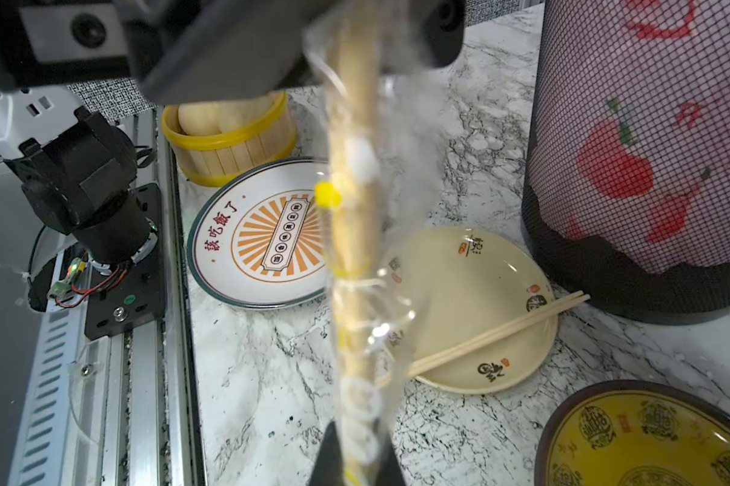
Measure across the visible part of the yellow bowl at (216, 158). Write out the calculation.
Actual size ≈ 15.5 cm
Opposite edges: (173, 149), (297, 133)
Apparent size = √((297 − 173)² + (149 − 133)²) = 125 px
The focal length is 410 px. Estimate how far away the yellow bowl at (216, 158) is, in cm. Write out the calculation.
Distance from the camera = focal length × actual size / apparent size = 410 × 15.5 / 125 = 50.8 cm
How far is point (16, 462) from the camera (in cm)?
31.8
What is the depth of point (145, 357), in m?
0.369
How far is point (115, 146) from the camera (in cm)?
37.8
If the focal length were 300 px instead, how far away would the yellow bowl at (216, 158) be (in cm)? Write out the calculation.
Distance from the camera = focal length × actual size / apparent size = 300 × 15.5 / 125 = 37.2 cm
